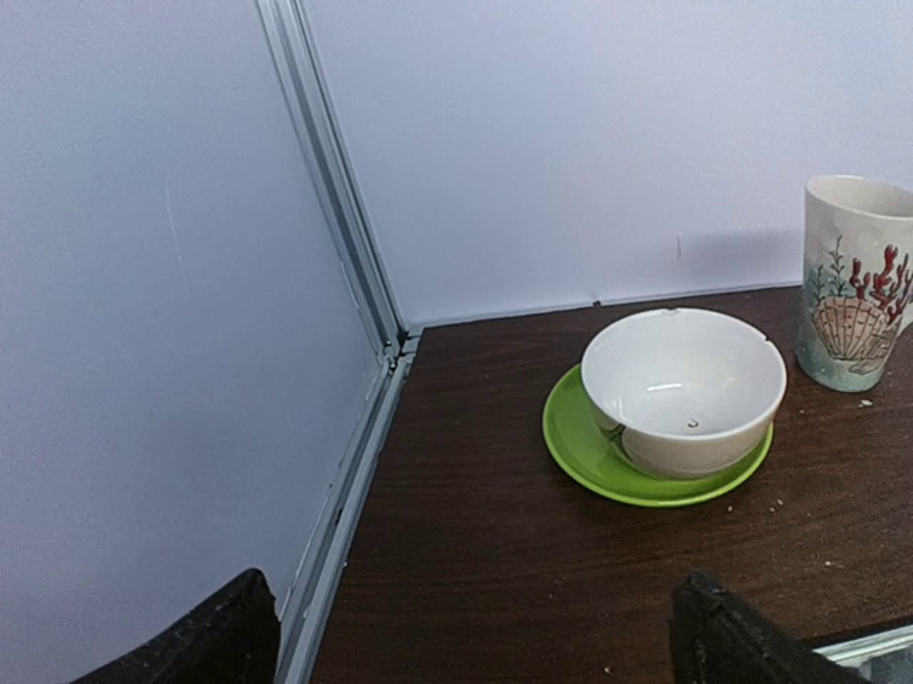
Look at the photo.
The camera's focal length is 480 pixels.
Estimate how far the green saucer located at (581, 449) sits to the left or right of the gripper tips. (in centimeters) 6.6 centimeters to the right, roughly.
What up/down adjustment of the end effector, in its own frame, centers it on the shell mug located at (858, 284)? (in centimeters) Go 3.3 centimeters up.
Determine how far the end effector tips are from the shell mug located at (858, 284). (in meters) roughly 0.295 meters
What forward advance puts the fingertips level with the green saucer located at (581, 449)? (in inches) 6.9 inches from the fingertips.
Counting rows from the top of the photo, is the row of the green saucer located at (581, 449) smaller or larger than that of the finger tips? The row number is smaller for the green saucer located at (581, 449).
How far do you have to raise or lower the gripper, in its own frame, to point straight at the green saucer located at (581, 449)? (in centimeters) Move the gripper 8.4 centimeters down.
